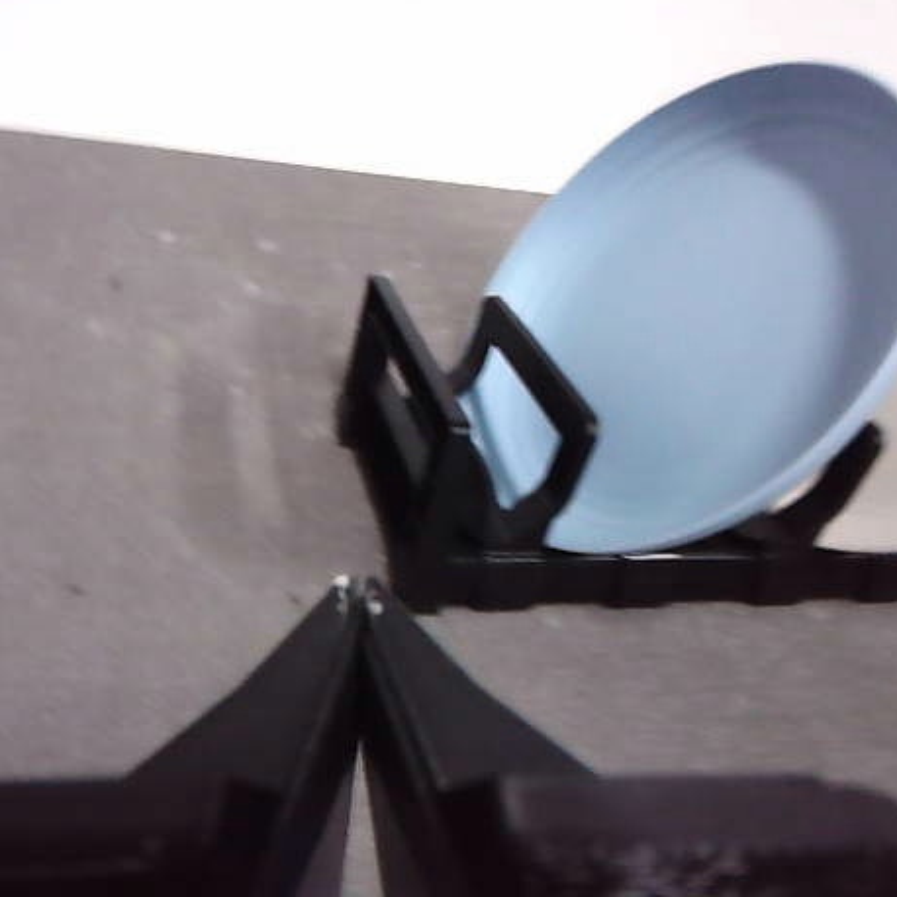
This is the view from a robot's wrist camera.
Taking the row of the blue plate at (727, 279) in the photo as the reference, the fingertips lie below it.
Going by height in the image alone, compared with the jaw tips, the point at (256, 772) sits lower.
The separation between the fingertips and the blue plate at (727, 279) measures 27.3 centimetres.
